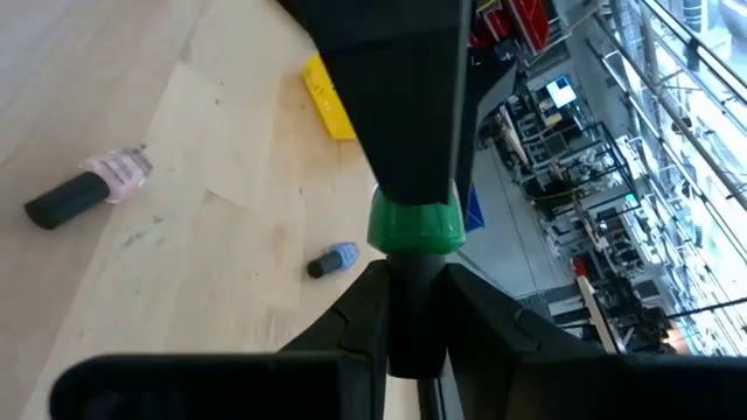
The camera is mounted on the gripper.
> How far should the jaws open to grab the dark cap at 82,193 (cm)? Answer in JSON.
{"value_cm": 1.5}
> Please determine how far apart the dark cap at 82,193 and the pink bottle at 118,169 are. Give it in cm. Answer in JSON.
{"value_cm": 2.1}
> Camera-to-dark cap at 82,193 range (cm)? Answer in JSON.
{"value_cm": 18.0}
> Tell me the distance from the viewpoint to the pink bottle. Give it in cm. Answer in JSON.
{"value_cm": 19.5}
